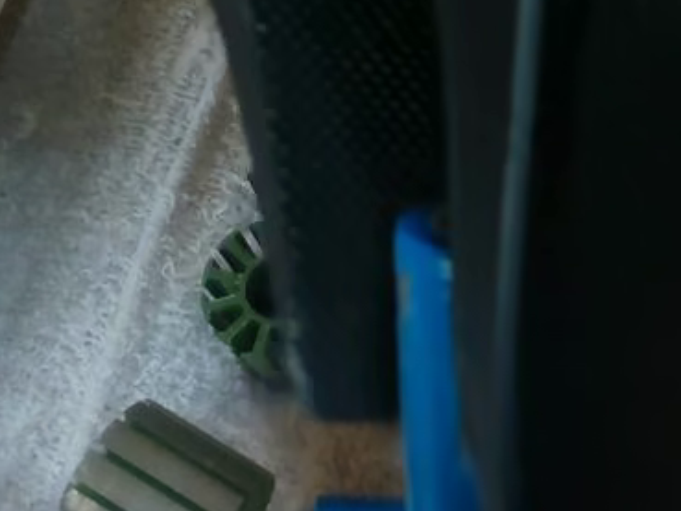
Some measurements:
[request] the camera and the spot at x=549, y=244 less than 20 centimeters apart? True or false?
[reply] true
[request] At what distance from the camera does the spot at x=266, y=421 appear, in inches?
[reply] Looks like 12.9 inches.
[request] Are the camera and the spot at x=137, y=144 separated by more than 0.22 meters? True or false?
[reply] true
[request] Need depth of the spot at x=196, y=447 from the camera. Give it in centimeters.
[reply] About 29.6 centimeters.
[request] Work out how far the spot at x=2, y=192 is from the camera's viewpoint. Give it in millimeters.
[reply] It's 356 millimeters away.
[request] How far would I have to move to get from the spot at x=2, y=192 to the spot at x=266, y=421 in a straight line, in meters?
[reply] Roughly 0.108 meters in a straight line.
